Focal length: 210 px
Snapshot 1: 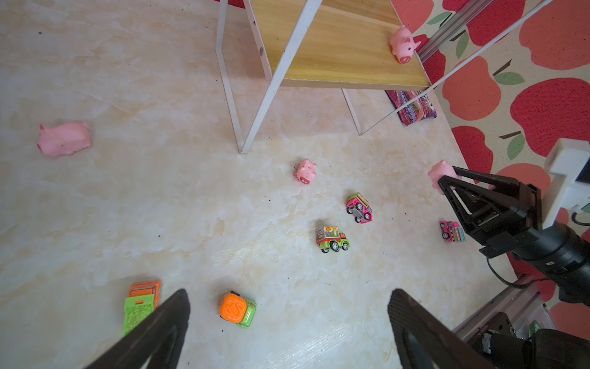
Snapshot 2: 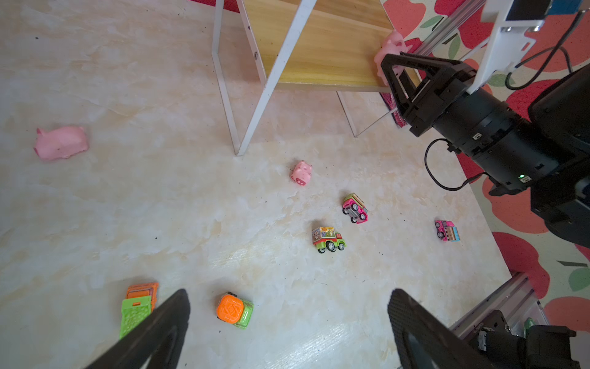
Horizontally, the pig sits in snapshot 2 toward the left.
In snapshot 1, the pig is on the right.
